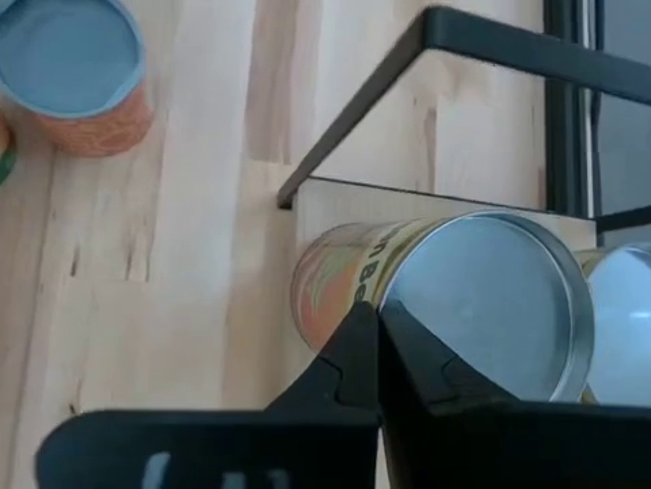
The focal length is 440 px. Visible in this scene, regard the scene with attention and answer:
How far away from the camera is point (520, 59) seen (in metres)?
0.107

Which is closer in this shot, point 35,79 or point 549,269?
point 549,269

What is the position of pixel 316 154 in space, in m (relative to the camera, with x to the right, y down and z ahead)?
(-0.004, -0.038, 0.186)

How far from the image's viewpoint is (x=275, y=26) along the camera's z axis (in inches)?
11.28

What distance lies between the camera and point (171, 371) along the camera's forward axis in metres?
0.239

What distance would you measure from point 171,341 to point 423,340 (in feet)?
0.633

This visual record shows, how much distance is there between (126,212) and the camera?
0.243m

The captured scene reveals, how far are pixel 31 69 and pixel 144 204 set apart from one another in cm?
8.2

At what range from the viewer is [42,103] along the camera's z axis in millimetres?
191

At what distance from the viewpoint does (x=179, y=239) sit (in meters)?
0.250

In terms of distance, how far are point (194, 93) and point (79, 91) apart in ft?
0.254

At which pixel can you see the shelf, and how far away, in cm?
(483,162), 32.2 cm

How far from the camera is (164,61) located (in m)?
0.261

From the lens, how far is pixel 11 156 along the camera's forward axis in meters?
0.226

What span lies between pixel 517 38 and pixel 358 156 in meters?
0.187

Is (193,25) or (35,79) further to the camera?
(193,25)

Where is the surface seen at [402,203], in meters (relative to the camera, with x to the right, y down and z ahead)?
(0.042, -0.023, 0.244)

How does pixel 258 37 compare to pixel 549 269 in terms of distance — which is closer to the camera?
pixel 549 269
